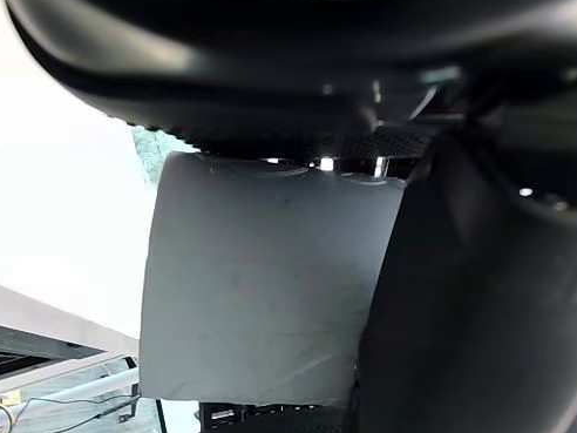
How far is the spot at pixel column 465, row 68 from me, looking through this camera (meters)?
Roughly 0.046 m from the viewpoint.
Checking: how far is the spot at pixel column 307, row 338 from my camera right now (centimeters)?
7.3 cm.
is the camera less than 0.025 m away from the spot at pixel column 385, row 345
no
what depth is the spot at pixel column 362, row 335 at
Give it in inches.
Estimated at 2.7 in.
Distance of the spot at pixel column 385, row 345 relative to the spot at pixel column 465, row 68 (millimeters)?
My estimate is 43 mm.
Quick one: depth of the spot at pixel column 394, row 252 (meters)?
Its depth is about 0.059 m.
